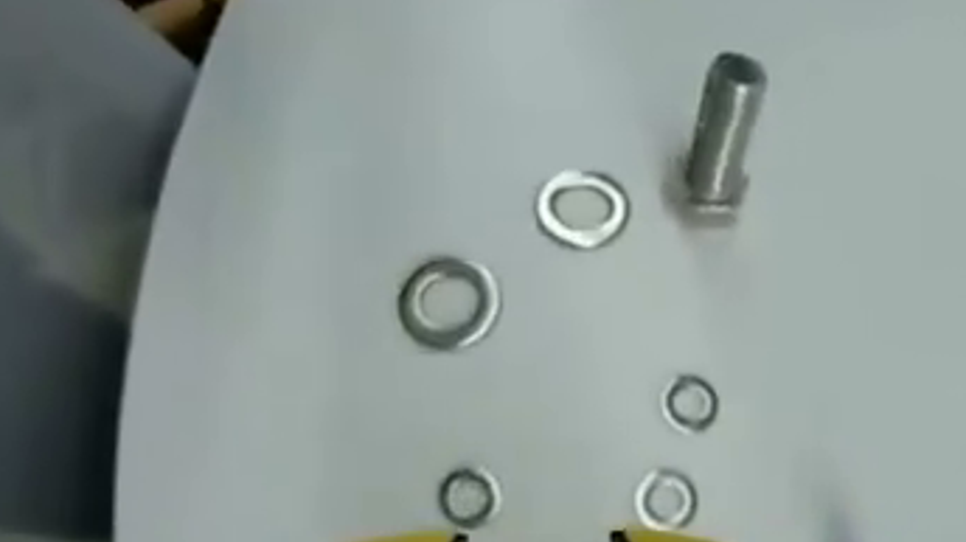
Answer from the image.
the small washer at (x=557, y=183) width	34 millimeters.
